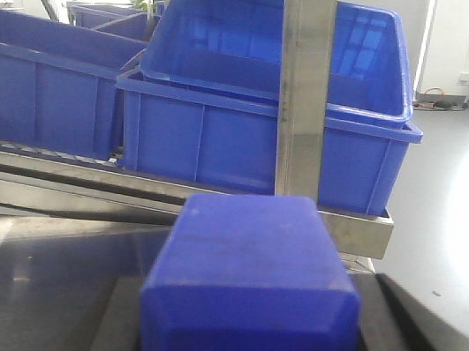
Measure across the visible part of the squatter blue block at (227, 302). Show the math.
Physical size: about 3.9 cm
Edges: (141, 302), (359, 302)
Size in the image = 359 - 141 = 218 px
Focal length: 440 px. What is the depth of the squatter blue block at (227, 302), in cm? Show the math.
Depth = focal length * physical size / size in the image = 440 * 3.9 / 218 = 7.9 cm
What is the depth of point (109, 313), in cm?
9.1
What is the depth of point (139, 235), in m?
0.640
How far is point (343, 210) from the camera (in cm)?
72.2
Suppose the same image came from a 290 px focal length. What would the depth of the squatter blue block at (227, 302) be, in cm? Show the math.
Depth = focal length * physical size / size in the image = 290 * 3.9 / 218 = 5.2 cm
